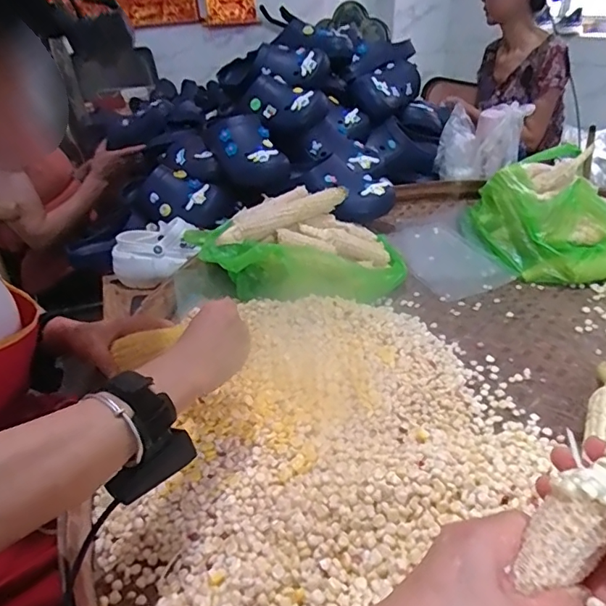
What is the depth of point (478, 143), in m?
1.094
